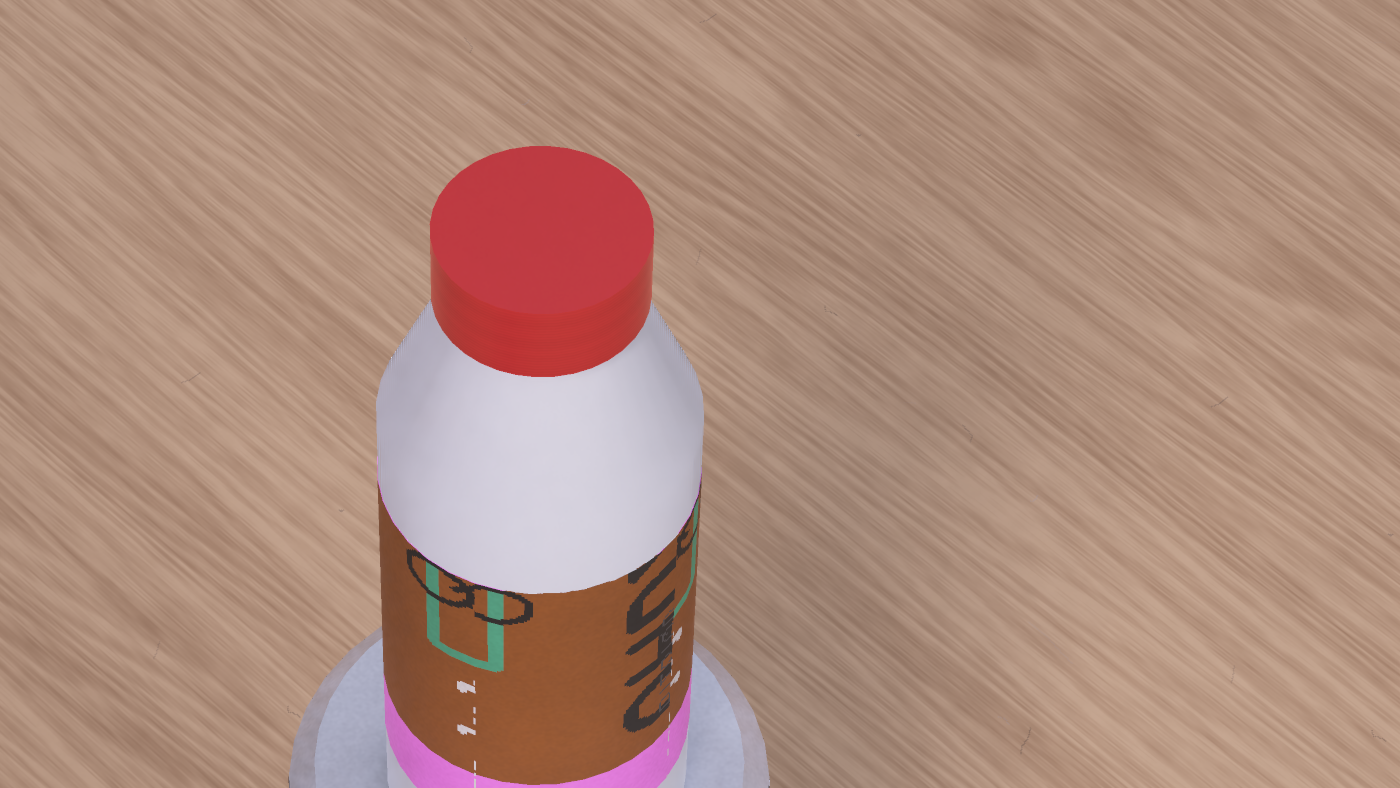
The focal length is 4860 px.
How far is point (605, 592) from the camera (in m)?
0.677
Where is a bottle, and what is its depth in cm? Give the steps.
Position in the image: (539, 492)
Edges: (377, 467), (701, 467)
Size in pixels = 701 − 377 = 324 px
Physical size ≈ 4.5 cm
Distance = focal length × physical size / size in pixels = 4860 × 4.5 / 324 = 67.5 cm
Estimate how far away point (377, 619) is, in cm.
103.6
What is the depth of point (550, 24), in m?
1.150
